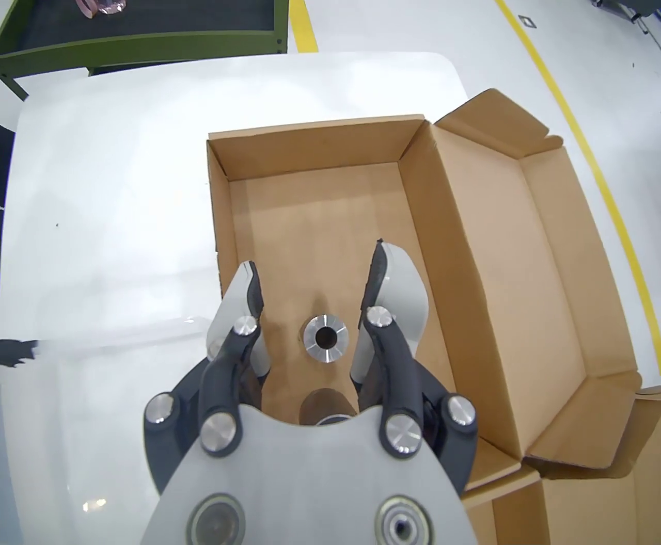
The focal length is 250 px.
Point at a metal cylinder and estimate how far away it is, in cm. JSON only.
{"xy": [324, 335], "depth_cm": 23.1}
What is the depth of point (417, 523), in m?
0.043
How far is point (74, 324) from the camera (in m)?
0.230
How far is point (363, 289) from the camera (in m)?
0.260
